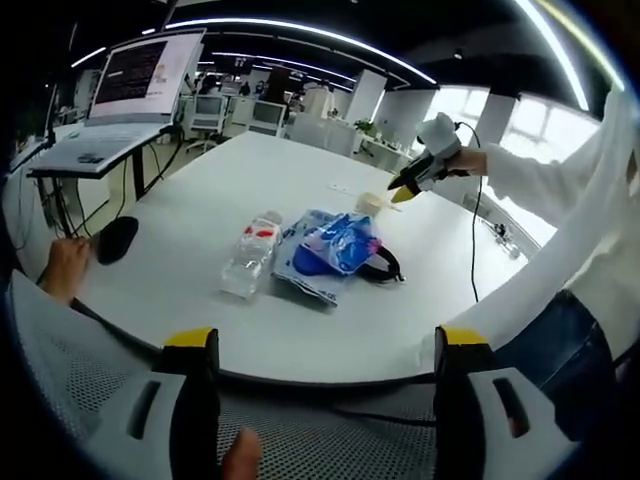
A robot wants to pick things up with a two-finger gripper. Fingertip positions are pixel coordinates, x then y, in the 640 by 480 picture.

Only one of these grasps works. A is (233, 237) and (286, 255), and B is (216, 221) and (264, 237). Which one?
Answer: A

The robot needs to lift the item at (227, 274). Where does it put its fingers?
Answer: [[232, 246], [276, 265]]

